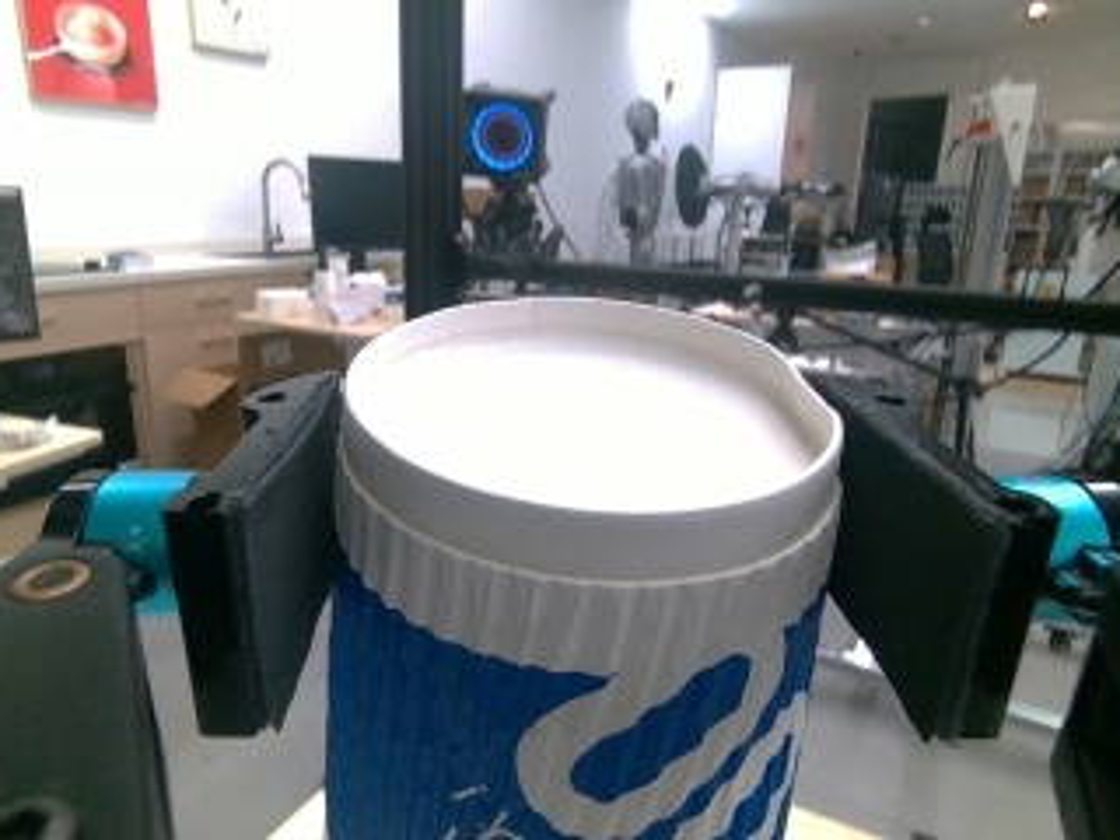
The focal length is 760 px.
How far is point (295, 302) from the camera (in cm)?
231.2
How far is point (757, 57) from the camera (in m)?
5.24
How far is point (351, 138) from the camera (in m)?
3.82
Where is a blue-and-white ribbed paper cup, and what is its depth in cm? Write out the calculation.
Location: (589, 446)
Edges: (348, 564), (824, 584)
Span in pixels = √((824 - 348)² + (584 - 564)²) = 476 px
Real span ≈ 5.2 cm
Distance = focal length × real span / span in pixels = 760 × 5.2 / 476 = 8.3 cm
